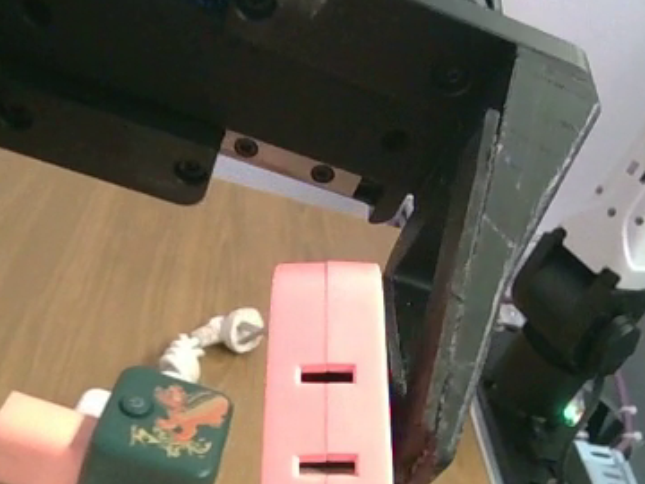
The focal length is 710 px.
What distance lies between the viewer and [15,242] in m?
0.521

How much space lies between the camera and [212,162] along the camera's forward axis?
161mm

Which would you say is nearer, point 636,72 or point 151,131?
point 151,131

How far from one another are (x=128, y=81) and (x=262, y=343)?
0.377 metres

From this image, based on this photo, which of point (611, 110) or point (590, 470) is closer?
point (590, 470)

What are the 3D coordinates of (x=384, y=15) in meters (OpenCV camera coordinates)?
(0.011, -0.041, 0.132)

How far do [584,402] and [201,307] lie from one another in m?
0.304

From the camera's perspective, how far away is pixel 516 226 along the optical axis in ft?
0.382

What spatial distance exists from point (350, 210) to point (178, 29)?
0.624m

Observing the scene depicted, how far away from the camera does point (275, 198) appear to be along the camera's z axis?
713mm

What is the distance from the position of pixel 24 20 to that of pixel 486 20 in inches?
3.60

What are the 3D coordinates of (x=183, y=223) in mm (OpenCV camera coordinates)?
(-121, -16, 619)

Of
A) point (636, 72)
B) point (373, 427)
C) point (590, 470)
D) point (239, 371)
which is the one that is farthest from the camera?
point (636, 72)

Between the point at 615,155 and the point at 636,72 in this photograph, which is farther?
the point at 615,155

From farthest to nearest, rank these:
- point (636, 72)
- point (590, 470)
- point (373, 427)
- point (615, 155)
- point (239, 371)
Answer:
point (615, 155) → point (636, 72) → point (590, 470) → point (239, 371) → point (373, 427)

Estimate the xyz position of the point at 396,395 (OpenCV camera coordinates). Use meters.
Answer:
(0.013, 0.026, 0.118)

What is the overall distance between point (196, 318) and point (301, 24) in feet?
1.333

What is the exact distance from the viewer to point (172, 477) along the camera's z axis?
29.1 cm

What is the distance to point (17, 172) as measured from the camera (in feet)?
1.952

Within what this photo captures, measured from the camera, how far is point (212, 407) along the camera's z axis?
12.76 inches

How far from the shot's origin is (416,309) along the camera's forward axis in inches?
5.67

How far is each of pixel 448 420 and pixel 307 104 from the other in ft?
0.265

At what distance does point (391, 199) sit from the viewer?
0.179 metres
